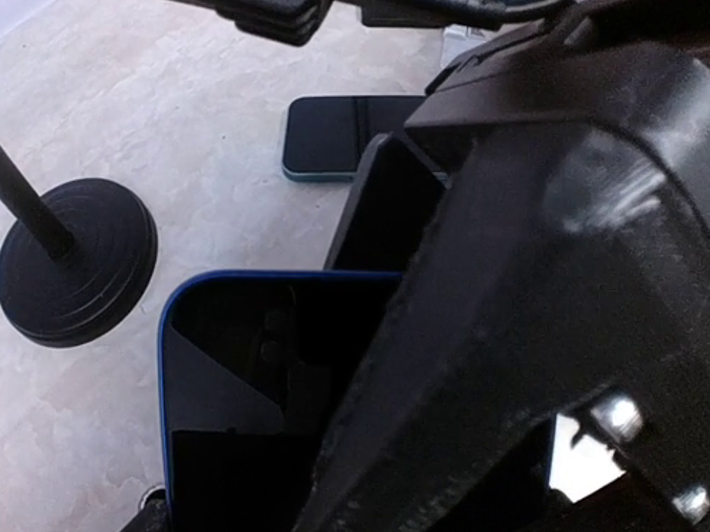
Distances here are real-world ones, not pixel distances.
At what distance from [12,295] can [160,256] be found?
0.323 feet

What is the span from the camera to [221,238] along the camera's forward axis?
0.29 metres

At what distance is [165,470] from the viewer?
82 millimetres

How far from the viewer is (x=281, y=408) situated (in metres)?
0.08

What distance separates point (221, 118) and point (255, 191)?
0.07 meters

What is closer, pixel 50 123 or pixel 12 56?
pixel 50 123

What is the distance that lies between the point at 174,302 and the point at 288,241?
0.21 metres

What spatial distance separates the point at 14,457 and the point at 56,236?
5.06 inches

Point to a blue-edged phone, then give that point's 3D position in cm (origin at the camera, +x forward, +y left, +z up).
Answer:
(232, 433), at (8.2, 2.1, -2.9)

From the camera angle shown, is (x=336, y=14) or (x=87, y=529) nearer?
(x=87, y=529)

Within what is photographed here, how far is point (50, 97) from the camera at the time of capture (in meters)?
0.36

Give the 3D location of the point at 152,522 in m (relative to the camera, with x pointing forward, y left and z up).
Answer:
(0.079, 0.037, -0.047)

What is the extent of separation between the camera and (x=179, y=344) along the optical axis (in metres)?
0.08

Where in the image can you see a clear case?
(339, 134)

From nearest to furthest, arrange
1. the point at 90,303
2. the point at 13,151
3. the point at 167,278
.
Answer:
the point at 90,303 < the point at 167,278 < the point at 13,151

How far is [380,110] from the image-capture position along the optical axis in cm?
32.8

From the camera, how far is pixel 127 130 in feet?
1.09

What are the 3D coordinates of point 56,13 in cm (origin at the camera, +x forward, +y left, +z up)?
(42.3, 31.6, 27.1)

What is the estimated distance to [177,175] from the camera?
311 millimetres
